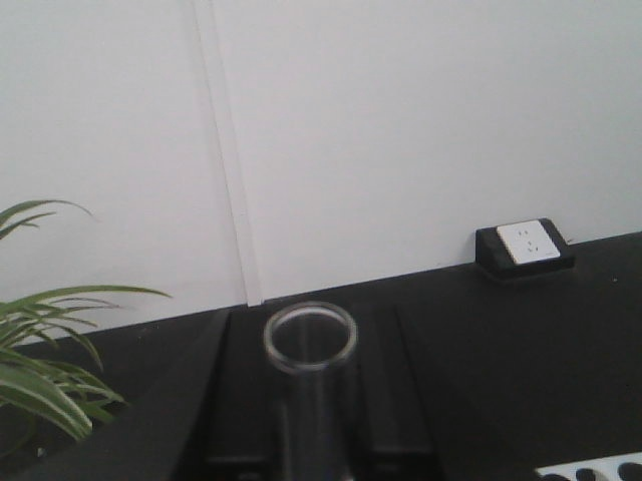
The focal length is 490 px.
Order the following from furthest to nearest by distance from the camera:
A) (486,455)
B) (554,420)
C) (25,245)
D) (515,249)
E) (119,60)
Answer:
(515,249), (25,245), (119,60), (554,420), (486,455)

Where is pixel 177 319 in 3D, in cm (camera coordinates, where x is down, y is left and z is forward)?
(17.5, 23.6, 87.1)

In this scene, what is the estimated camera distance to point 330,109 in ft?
2.673

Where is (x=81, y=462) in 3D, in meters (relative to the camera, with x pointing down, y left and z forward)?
(0.032, 0.030, 0.066)

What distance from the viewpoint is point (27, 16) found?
27.22 inches

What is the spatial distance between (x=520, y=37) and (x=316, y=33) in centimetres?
34.7

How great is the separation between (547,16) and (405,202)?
38.6 cm

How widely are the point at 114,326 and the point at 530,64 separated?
33.33 inches

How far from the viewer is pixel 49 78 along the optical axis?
721 mm

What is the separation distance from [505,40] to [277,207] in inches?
18.64

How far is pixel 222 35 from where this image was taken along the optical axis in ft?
2.457

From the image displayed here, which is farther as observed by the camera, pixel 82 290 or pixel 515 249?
pixel 515 249

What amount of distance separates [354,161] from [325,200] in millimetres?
84

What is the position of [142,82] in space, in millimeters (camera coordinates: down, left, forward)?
(-206, 253, 747)

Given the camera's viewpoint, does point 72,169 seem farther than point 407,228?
No

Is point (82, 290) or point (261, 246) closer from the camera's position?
point (82, 290)

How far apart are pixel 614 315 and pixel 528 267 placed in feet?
0.524

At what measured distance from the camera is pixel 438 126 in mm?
859

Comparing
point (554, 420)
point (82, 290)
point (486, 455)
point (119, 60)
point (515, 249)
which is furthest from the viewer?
point (515, 249)

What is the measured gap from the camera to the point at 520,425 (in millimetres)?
568

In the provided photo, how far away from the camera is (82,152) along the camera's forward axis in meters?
0.761

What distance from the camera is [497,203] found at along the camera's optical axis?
3.049ft

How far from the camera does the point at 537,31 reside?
0.839m
